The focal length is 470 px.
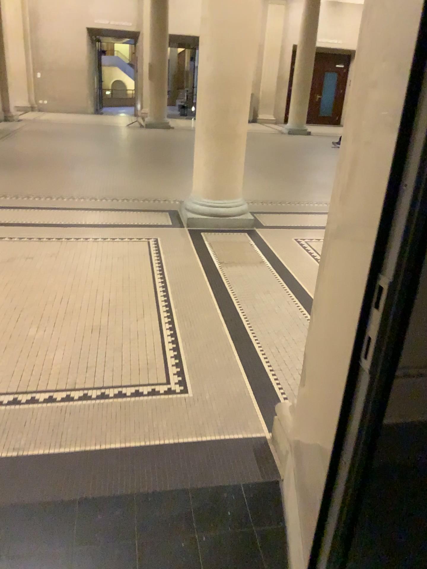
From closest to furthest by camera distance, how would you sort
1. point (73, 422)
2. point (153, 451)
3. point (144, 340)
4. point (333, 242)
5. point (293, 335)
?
1. point (333, 242)
2. point (153, 451)
3. point (73, 422)
4. point (144, 340)
5. point (293, 335)

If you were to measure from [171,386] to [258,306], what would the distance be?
3.60 ft

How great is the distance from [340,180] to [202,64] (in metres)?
3.69

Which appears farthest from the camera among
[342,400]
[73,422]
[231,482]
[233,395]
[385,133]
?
[233,395]

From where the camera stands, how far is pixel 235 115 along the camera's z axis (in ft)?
15.2

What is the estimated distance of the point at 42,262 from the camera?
3.77 meters

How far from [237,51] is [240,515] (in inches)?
158

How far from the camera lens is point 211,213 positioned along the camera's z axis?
497cm

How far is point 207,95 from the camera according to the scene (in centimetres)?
452

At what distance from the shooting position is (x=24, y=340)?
266 cm

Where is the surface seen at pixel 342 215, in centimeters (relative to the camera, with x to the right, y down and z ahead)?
(32, -16, 118)

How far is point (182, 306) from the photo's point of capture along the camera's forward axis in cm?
317

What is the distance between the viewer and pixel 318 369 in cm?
135

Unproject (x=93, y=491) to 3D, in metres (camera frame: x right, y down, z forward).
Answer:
(-0.43, 0.78, 1.72)

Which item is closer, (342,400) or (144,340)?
(342,400)

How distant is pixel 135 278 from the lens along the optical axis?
141 inches

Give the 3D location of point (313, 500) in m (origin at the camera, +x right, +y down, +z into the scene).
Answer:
(0.27, 0.59, 1.25)

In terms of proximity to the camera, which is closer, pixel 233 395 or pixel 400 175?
pixel 400 175

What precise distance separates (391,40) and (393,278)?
0.47 metres

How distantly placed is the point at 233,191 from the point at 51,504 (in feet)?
12.3

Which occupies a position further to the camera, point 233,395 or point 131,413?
point 233,395

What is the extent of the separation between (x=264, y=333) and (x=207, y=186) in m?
2.35

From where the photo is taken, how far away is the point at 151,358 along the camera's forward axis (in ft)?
8.46
